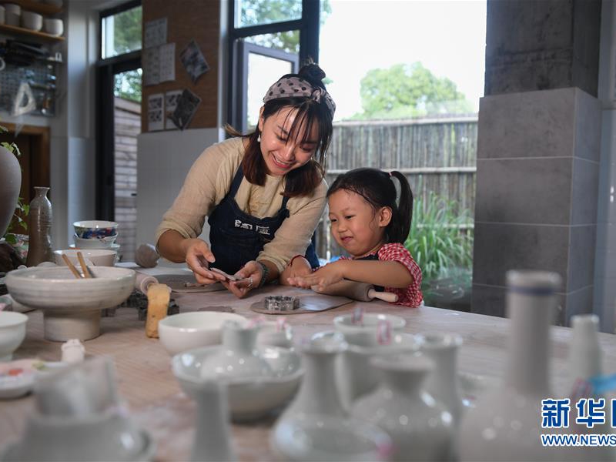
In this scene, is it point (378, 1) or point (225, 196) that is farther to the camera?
point (378, 1)

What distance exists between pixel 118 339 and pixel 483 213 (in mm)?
2150

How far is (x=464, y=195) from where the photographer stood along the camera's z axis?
4965 millimetres

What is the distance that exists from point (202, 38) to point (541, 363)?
4.50 metres

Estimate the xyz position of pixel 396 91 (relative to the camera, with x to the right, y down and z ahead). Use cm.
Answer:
(85, -134, 525)

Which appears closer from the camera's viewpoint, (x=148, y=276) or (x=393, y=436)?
(x=393, y=436)

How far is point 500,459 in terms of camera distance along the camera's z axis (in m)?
0.56

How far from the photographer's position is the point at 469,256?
4.62 metres

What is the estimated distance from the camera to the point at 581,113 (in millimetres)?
2603

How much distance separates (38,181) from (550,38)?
4.74 meters

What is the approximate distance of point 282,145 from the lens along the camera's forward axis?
1.85 metres

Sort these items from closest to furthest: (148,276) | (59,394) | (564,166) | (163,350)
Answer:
(59,394) → (163,350) → (148,276) → (564,166)

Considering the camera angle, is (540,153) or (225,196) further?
(540,153)

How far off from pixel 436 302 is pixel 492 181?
69.4 inches

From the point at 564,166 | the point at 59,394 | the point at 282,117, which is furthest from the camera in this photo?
the point at 564,166

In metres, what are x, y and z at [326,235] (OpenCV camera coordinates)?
(0.18, 0.04, 5.30)

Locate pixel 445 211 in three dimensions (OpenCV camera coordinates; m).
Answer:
(1.23, -0.18, 4.89)

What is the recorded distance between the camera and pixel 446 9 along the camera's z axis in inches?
165

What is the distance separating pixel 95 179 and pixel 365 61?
304cm

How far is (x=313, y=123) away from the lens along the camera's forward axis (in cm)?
183

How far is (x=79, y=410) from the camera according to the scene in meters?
0.57

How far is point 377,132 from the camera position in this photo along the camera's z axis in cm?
538

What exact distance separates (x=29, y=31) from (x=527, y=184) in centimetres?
451
